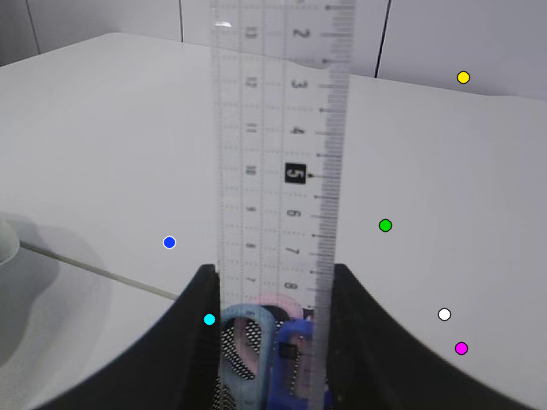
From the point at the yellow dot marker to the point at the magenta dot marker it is 55.2 cm.
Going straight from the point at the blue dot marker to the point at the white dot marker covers 21.7 cm.
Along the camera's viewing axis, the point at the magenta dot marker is 26.9 cm out.
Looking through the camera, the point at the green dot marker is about 37.6 cm away.
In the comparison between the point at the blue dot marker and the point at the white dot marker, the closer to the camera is the point at the white dot marker.
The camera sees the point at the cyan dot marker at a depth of 9.1 cm.
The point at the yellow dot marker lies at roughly 70.0 cm from the camera.
